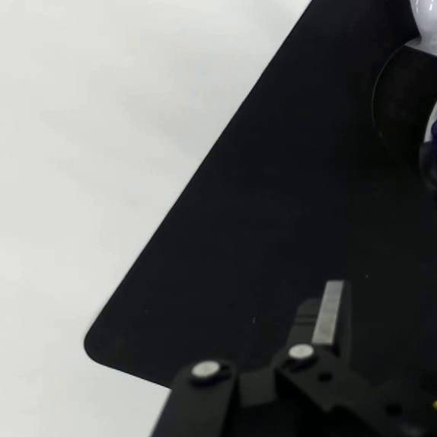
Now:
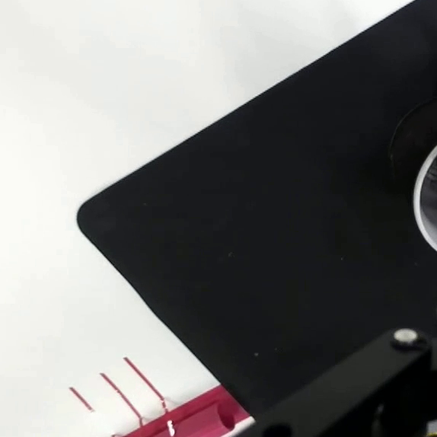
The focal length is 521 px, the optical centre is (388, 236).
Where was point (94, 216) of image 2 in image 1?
[102, 344]
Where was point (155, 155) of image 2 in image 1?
[132, 260]
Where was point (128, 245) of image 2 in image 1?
[149, 355]
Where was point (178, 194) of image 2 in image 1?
[174, 286]
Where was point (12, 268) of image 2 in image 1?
[50, 423]
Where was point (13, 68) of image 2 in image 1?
out of view
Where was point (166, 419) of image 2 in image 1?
out of view
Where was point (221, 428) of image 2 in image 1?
out of view
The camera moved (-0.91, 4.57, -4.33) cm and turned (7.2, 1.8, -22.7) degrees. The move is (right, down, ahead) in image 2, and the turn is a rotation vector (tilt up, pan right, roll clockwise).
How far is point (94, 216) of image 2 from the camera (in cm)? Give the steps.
Same point in image 1: (102, 344)
Lens distortion: small
Corrected for the turn = (102, 344) rotated by (-7.2, -1.8, 22.7) degrees = (41, 287)
Shift in y = 287 - 216 = 71 px
Pixels from centre = 287 - 236 = 51 px
Depth = (focal length · move down - pixels from centre · move ahead) / shift = (521 · 4.57 - 51 · (-4.33)) / 71 = (2380.97 - (-220.83)) / 71 = 2601.8 / 71 = 36.6 cm
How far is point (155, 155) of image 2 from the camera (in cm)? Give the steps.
Same point in image 1: (132, 260)
Lens distortion: small
Corrected for the turn = (132, 260) rotated by (-7.2, -1.8, 22.7) degrees = (109, 219)
Shift in y = 219 - 155 = 64 px
Pixels from centre = 219 - 236 = -17 px
Depth = (focal length · move down - pixels from centre · move ahead) / shift = (521 · 4.57 - (-17) · (-4.33)) / 64 = (2380.97 - 73.61) / 64 = 2307.36 / 64 = 36.1 cm
